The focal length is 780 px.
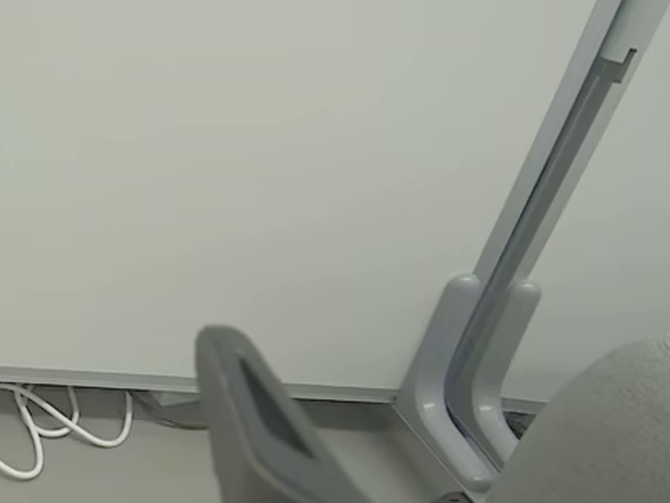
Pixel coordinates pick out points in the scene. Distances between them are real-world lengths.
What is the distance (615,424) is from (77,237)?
47.7cm

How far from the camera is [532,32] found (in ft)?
2.756

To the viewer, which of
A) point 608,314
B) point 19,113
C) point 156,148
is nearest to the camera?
point 19,113

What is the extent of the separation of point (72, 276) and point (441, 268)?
0.410 meters

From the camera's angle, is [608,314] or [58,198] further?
[608,314]

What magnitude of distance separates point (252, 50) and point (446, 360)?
456mm

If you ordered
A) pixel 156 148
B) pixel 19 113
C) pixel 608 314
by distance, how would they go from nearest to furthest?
pixel 19 113 < pixel 156 148 < pixel 608 314

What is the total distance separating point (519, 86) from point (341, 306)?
0.921 feet

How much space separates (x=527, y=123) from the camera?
0.888 meters

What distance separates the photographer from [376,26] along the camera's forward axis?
768 mm

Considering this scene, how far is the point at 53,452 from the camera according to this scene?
0.791 m

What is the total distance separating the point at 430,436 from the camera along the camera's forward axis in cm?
95.8

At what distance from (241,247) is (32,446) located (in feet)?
1.025

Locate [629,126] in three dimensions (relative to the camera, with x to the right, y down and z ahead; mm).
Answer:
(290, -127, 936)

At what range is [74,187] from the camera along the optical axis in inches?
28.16

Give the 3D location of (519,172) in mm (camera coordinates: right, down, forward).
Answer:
(183, -80, 914)

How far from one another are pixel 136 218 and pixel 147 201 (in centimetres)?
2.1

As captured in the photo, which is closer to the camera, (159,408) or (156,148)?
(156,148)

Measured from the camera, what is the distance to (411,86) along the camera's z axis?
81.3cm

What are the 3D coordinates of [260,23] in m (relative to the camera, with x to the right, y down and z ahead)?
(-0.066, -0.204, 0.721)

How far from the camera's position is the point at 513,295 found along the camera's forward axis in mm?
989

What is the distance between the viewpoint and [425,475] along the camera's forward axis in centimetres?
99.7
